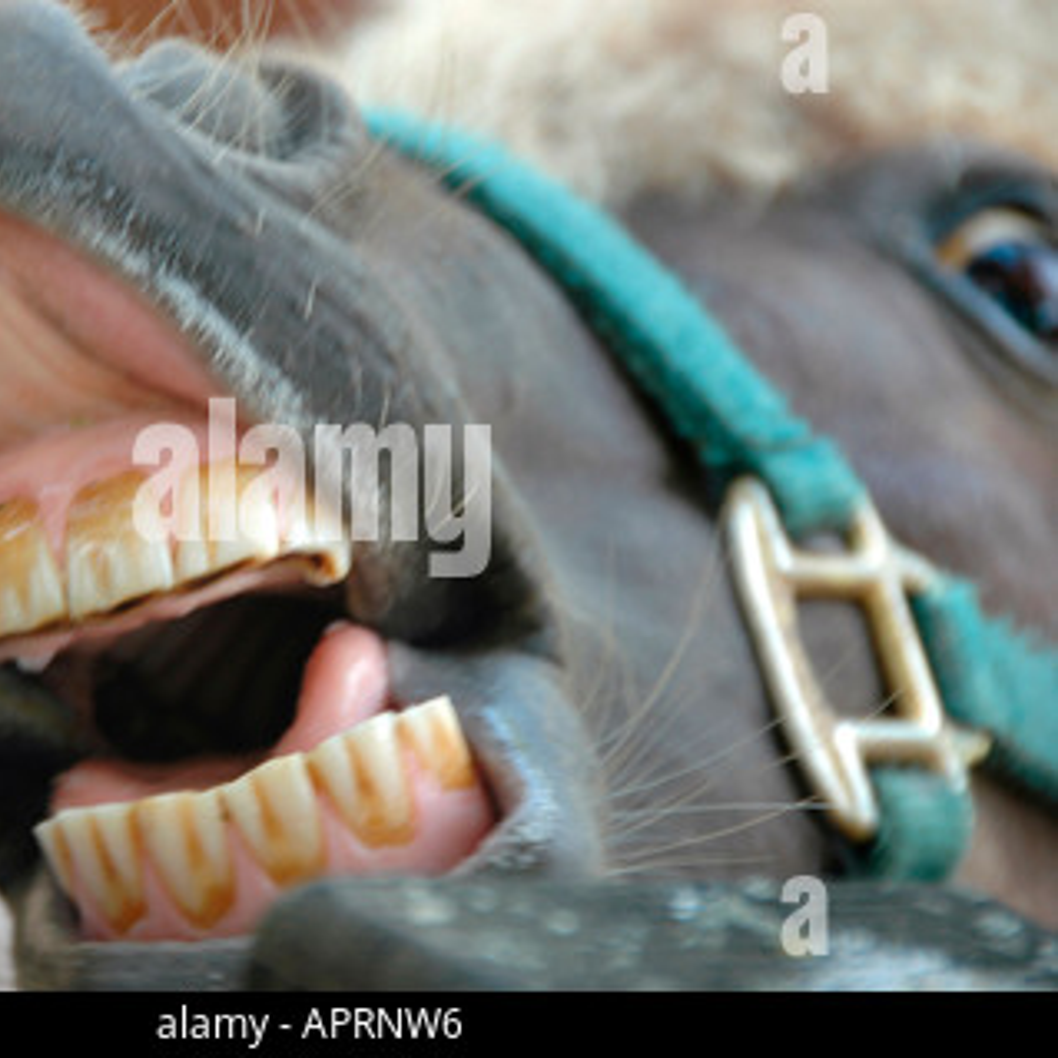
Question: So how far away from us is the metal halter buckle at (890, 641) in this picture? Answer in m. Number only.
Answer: 0.488

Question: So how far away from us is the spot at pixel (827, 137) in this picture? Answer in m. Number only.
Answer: 0.551

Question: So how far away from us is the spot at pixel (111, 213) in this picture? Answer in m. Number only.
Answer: 0.408

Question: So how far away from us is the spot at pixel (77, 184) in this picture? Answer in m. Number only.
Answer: 0.406

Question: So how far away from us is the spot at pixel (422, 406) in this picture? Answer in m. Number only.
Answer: 0.430

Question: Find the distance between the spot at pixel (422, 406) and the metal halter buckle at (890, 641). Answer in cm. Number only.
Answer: 10.4

